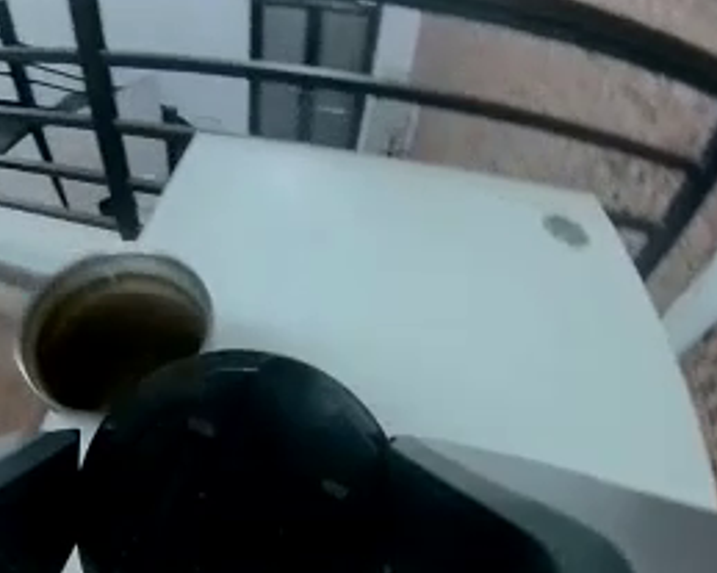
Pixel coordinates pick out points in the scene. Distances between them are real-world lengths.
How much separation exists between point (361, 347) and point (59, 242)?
1.198 meters

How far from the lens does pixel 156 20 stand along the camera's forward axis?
380.7 centimetres

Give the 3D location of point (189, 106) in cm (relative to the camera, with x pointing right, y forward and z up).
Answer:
(-184.9, 418.0, 205.4)

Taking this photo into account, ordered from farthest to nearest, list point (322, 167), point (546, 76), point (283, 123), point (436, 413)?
point (283, 123) > point (546, 76) > point (322, 167) > point (436, 413)

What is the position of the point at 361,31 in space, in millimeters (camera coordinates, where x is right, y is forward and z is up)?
(158, 4506, 2994)

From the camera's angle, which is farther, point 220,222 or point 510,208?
point 510,208

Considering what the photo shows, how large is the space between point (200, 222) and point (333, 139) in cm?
487.3

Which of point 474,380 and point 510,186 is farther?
point 510,186

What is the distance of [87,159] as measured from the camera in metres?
2.609

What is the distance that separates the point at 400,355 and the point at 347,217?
176mm

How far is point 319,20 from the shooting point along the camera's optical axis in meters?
4.376

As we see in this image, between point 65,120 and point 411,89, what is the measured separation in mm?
789

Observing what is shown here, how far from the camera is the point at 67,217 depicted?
103.9cm

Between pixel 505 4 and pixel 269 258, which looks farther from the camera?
pixel 505 4

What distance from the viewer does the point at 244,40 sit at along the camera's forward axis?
4198mm

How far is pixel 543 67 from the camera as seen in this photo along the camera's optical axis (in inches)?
72.58

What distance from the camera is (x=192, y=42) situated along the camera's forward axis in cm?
408.1

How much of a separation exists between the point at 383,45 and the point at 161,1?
8.711 ft

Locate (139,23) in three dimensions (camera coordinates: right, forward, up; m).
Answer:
(-2.392, 3.792, 3.066)

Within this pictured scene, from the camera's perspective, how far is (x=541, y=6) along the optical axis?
0.610 meters

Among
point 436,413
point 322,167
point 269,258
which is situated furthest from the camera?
point 322,167

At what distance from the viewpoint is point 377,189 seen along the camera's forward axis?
51.3 centimetres

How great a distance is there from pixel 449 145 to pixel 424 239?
9.628ft
